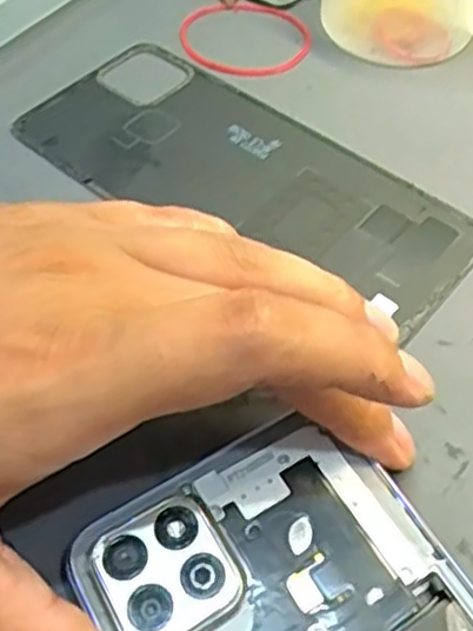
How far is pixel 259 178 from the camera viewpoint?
253 mm

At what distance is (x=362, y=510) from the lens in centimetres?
18.0

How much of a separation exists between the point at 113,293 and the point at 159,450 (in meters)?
0.056

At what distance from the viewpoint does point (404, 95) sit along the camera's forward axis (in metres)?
0.280

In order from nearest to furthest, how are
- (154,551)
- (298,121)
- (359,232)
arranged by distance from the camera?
(154,551), (359,232), (298,121)

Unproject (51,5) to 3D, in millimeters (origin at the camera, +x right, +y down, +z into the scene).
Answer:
(-75, -126, 303)

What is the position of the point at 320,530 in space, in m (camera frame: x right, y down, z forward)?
(0.019, 0.048, 0.177)

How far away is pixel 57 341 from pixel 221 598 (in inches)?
2.62

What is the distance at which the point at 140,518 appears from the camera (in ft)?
0.576

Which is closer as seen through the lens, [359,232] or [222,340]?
[222,340]

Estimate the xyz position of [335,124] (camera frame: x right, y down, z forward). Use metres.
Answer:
(0.035, -0.068, 0.268)

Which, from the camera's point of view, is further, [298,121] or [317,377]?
[298,121]

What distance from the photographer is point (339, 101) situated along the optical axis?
0.908ft

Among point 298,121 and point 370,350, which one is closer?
point 370,350

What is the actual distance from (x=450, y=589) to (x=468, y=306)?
85 millimetres

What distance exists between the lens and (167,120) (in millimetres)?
271

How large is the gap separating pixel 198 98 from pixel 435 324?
12.4cm

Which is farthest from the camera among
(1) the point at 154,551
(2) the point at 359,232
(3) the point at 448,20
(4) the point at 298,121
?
(3) the point at 448,20

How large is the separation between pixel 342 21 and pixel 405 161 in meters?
0.081

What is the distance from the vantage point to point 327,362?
147mm

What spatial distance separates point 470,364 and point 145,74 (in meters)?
0.161

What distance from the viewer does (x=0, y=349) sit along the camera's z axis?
0.466 feet

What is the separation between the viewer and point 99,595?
0.549ft
